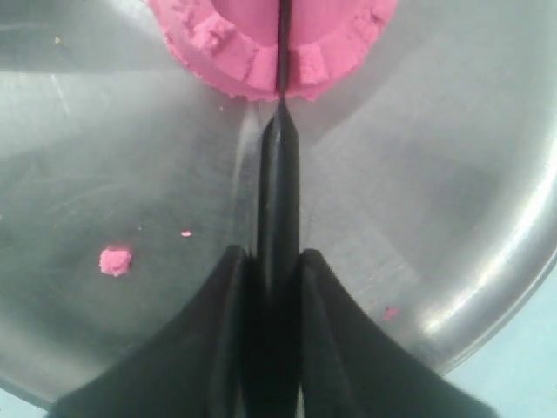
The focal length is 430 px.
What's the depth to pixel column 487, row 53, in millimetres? 151
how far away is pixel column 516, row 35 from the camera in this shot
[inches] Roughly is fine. 6
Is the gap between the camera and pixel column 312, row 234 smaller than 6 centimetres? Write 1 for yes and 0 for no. 0
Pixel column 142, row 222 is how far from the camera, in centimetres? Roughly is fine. 14
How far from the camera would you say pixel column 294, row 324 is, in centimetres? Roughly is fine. 11
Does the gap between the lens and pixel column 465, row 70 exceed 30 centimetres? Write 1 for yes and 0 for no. 0
